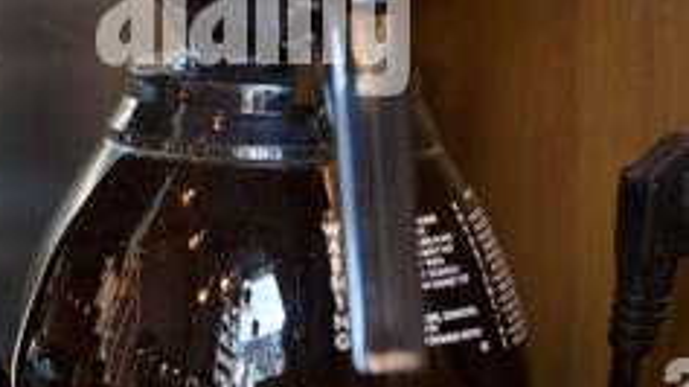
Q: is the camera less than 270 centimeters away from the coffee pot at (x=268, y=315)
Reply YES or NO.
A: YES.
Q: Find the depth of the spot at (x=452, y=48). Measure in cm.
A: 142.1 centimeters.
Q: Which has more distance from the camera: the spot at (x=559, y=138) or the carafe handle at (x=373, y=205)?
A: The spot at (x=559, y=138).
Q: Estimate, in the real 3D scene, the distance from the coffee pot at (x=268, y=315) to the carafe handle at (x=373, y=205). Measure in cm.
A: 9.3 centimeters.
